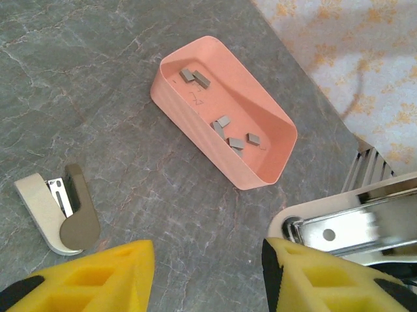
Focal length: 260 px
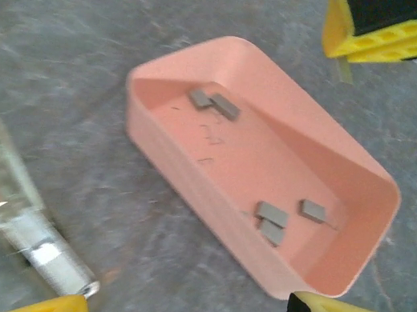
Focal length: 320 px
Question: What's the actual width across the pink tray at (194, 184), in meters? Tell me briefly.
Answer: Close to 0.19 m.

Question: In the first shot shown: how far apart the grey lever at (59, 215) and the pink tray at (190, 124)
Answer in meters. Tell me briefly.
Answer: Around 0.15 m, point to point.

